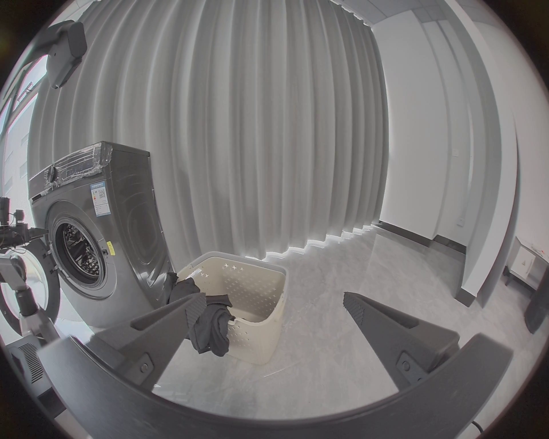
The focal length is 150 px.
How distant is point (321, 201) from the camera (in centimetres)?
123.4

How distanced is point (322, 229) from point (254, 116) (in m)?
1.064

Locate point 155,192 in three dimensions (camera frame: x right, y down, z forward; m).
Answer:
(-0.662, -0.148, 0.686)

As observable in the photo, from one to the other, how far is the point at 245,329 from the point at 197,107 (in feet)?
3.451

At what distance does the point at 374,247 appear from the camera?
127.5 cm

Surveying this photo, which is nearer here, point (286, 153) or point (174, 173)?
point (174, 173)

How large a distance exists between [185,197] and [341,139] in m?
1.289

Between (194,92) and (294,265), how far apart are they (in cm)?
130.9

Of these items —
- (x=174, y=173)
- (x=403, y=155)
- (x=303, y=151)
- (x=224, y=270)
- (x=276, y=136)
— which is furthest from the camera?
(x=403, y=155)

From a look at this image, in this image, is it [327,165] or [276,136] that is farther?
[327,165]

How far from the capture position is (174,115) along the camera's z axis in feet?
2.137

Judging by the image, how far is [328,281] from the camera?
90.4 centimetres

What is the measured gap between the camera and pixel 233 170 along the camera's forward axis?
0.857m

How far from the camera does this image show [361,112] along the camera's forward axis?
1.100m

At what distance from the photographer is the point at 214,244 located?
100.9 centimetres

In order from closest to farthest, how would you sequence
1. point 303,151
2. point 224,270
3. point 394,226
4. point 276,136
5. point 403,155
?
point 224,270 < point 276,136 < point 303,151 < point 403,155 < point 394,226

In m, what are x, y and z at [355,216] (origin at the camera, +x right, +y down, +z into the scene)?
(0.858, -0.027, 1.461)

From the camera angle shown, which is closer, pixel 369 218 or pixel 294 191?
pixel 294 191

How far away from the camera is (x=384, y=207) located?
5.457 ft

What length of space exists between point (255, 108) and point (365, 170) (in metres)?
1.215

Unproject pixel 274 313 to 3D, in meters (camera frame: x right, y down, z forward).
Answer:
(0.001, 0.235, 0.334)

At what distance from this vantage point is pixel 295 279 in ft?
3.094

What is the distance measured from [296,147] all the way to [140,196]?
0.989 m
